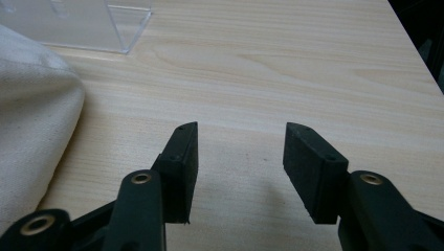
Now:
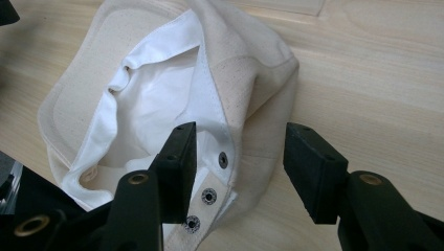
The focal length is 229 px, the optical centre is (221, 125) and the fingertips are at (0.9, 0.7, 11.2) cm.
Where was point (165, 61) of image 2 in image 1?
out of view
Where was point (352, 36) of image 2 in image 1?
[160, 69]
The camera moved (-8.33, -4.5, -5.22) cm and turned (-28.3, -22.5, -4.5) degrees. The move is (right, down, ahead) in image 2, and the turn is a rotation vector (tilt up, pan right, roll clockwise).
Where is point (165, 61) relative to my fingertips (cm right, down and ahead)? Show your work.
Same point in image 1: out of view, so can't triangulate
Depth ≈ 21.8 cm
Right of the camera = (x - centre x) × depth / focal length = (165 - 221) × 21.8 / 229 = -5.3 cm
Down from the camera = (y - centre y) × depth / focal length = (61 - 125) × 21.8 / 229 = -6.1 cm
Offset = (right, down, depth) - fingertips = (-5.3, -6.1, 21.8) - (0.9, 0.7, 11.2) = (-6.2, -6.8, 10.6) cm
Between the fingers? no
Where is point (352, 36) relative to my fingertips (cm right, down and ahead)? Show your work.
Same point in image 1: (160, 69)
Lens distortion: small
With the camera's turn undone = (160, 69) rotated by (28.3, 22.5, 4.5) degrees = (260, -81)
Parallax in y = -81 - 36 = -117 px
Pixels from centre = -81 - 125 = -206 px
Depth = (focal length × move down - pixels from centre × move ahead) / parallax = (229 × (-4.5) - (-206) × (-5.22)) / (-117) = (-1030.5 - 1075.32) / (-117) = -2105.82 / (-117) = 18.0 cm
Right of the camera = (x - centre x) × depth / focal length = (352 - 221) × 18.0 / 229 = 10.3 cm
Down from the camera = (y - centre y) × depth / focal length = (36 - 125) × 18.0 / 229 = -7.0 cm
Offset = (right, down, depth) - fingertips = (10.3, -7.0, 18.0) - (0.9, 0.7, 11.2) = (9.4, -7.7, 6.8) cm
Between the fingers? no
